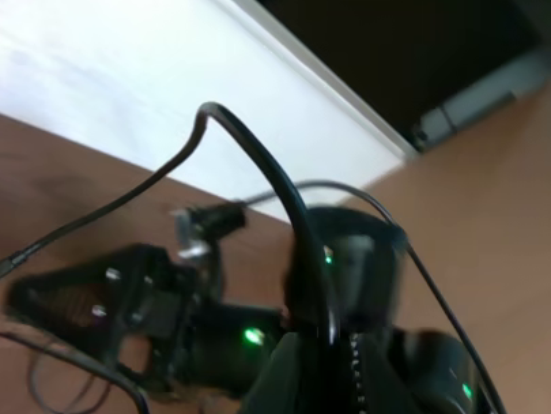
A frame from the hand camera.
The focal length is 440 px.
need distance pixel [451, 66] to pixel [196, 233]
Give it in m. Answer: 0.85 m
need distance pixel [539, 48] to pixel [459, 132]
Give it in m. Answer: 0.25 m
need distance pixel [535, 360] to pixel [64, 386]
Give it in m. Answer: 0.78 m
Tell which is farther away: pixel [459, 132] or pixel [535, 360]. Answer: pixel [459, 132]
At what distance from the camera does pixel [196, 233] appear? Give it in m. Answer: 0.32 m
